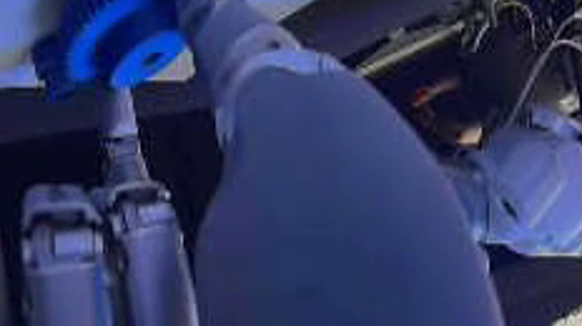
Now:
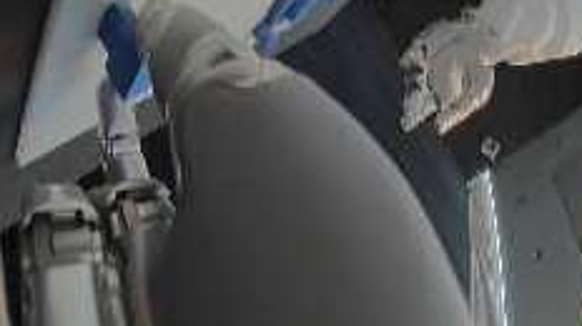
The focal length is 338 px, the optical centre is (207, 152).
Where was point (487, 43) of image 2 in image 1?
[488, 222]
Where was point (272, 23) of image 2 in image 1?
[60, 48]
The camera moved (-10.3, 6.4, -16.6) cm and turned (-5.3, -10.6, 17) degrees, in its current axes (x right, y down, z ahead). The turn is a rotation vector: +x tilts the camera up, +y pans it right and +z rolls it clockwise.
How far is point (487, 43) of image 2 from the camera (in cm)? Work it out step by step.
Match in image 1: (488, 222)
Lens distortion: too large to triangulate
Depth ≈ 32.1 cm
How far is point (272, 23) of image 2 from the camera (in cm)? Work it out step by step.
Match in image 1: (60, 48)
Lens distortion: too large to triangulate
Depth ≈ 29.7 cm
